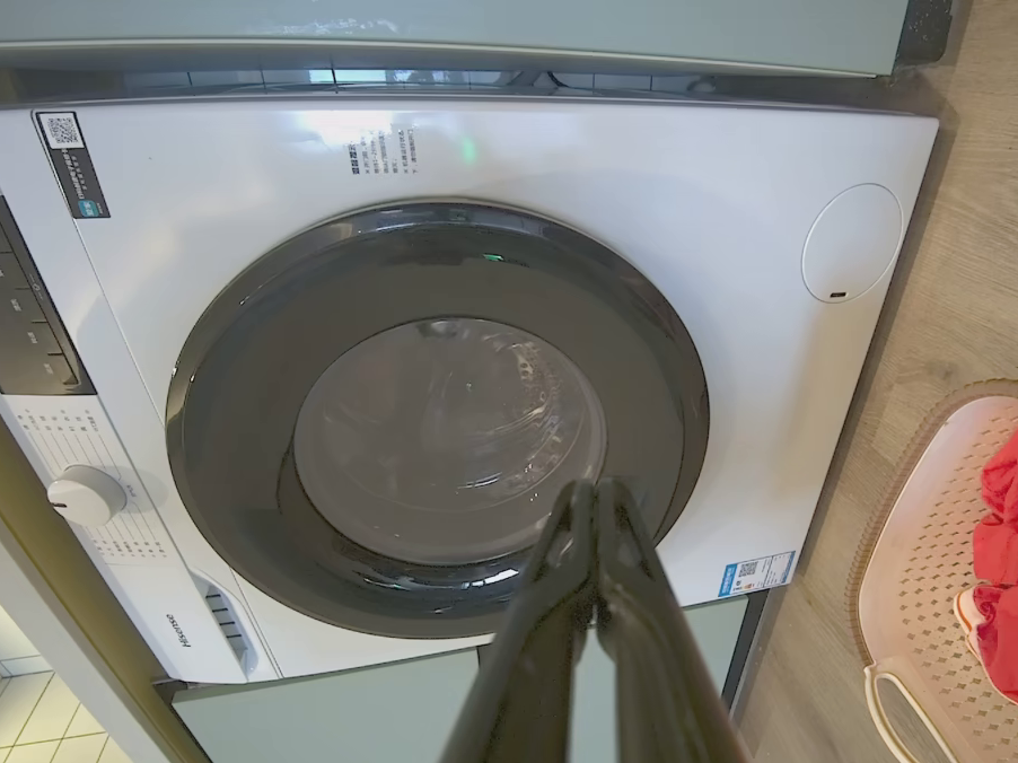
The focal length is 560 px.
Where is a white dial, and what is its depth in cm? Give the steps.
Location: (88, 498)
Endpoints: (63, 471), (110, 518)
Apparent size = sqrt((110 - 63)^2 + (518 - 471)^2) = 66 px
Real size: about 5.6 cm
Distance from the camera = focal length * real size / apparent size = 560 * 5.6 / 66 = 47.5 cm
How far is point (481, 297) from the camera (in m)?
0.453
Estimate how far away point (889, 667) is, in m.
0.473
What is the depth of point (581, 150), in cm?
44.2
